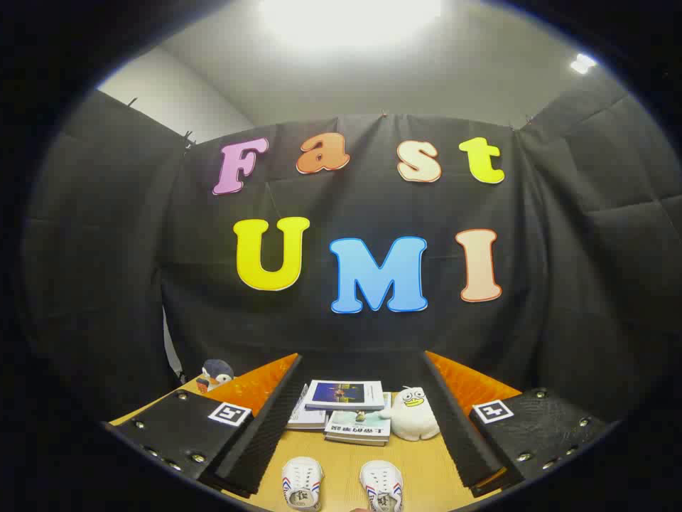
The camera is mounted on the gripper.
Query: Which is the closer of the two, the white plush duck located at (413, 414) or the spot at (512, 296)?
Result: white plush duck located at (413, 414)
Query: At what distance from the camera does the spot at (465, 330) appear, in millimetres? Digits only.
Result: 757
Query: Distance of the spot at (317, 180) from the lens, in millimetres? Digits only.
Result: 934
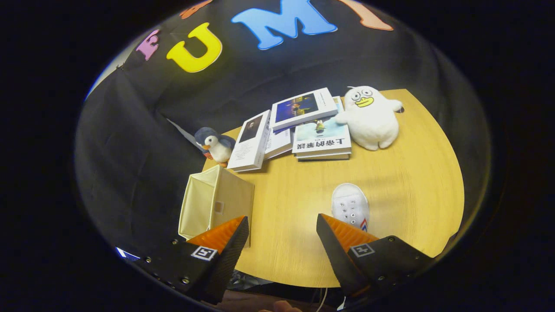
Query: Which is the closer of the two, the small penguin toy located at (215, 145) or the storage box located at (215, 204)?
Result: storage box
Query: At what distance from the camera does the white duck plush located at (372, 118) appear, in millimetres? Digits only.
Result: 284
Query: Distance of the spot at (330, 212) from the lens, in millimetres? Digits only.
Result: 339
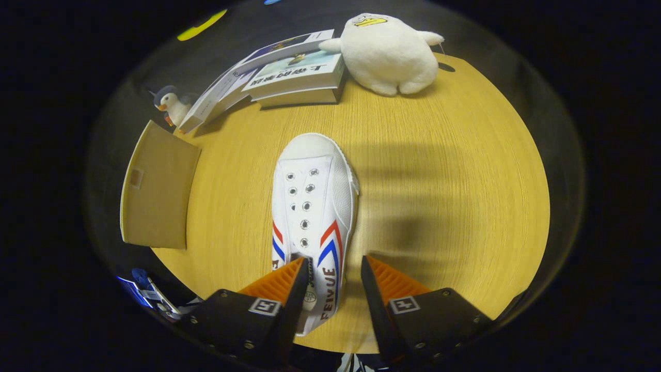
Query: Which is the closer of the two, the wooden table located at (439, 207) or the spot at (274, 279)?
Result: spot at (274, 279)
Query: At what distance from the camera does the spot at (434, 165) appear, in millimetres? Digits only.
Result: 176
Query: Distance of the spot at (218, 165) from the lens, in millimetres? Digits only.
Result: 272
